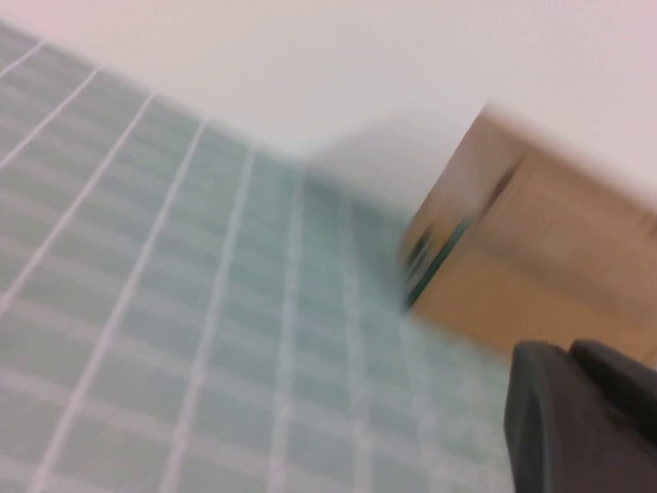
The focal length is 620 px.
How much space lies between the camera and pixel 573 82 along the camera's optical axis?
0.565 m

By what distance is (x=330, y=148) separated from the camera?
59.8cm

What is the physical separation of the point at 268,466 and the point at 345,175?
0.367 meters

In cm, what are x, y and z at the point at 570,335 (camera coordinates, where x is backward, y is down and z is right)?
(-46.7, 5.6, 18.3)

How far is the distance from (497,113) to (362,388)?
1.029ft

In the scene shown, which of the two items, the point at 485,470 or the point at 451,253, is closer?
the point at 485,470

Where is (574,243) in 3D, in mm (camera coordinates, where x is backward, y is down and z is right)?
(-424, -11, 169)

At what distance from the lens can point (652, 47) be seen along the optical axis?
0.549m

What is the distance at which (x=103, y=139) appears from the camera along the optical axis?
47.0 cm

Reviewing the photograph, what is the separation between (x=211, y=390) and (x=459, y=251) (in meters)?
0.200

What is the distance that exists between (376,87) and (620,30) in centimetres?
21.5

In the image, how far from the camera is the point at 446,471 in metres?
0.354

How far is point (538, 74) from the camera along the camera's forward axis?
0.562 metres

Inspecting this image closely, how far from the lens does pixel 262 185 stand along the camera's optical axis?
536mm

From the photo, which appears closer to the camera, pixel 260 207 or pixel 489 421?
pixel 489 421

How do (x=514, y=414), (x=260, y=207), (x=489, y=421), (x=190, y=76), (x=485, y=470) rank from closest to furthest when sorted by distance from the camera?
1. (x=514, y=414)
2. (x=485, y=470)
3. (x=489, y=421)
4. (x=260, y=207)
5. (x=190, y=76)

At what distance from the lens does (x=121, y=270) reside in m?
0.359

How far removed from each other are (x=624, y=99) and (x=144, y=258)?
453 millimetres

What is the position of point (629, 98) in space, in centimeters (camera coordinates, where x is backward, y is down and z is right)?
(-57.1, -14.8, 27.7)

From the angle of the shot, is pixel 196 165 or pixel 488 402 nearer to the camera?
pixel 488 402

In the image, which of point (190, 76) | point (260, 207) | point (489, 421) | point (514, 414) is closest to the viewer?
point (514, 414)

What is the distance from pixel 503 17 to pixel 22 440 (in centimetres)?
48.7

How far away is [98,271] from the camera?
0.349 m
